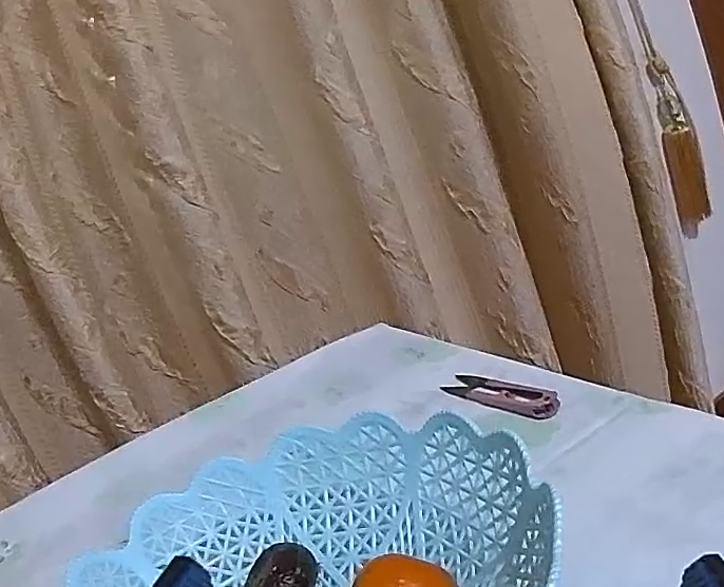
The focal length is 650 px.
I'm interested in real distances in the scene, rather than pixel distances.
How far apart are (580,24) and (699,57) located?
0.534 metres

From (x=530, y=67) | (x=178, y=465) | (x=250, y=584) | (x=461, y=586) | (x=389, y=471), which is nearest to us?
(x=461, y=586)

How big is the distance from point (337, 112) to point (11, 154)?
1.253 ft

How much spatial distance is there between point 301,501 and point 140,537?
3.16 inches

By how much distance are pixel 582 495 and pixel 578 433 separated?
0.054m

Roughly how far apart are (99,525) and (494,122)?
0.729m

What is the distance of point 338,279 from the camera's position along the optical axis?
0.875 metres

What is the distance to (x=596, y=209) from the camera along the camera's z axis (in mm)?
886

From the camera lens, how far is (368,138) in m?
0.791

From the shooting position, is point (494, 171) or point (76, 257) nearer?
point (76, 257)

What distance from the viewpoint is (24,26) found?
68.2 cm

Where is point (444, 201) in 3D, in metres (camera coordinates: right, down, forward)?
(0.109, -0.125, 0.869)

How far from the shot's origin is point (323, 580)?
27.1cm

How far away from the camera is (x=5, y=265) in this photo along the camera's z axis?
70.5 cm

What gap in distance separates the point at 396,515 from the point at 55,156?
2.143ft

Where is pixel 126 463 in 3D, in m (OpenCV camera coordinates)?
(-0.194, 0.131, 0.491)

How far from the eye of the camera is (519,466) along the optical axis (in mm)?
217

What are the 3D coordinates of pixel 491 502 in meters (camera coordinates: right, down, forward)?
(0.048, 0.078, 0.232)

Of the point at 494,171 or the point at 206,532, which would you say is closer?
the point at 206,532

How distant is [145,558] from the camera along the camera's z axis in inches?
10.81

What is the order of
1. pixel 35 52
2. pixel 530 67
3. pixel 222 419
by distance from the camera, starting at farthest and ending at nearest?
pixel 530 67
pixel 35 52
pixel 222 419

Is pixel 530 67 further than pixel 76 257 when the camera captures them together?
Yes

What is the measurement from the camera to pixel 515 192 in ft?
2.997
